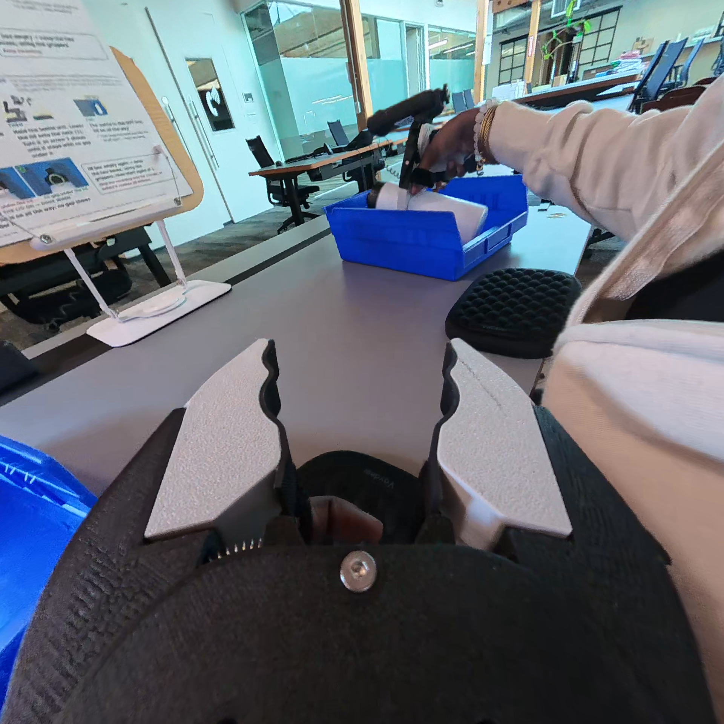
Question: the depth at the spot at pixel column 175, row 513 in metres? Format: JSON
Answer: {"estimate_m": 0.062}

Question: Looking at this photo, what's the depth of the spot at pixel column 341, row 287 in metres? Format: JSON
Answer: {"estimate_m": 0.517}

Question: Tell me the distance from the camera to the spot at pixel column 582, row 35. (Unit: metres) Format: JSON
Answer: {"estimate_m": 4.912}

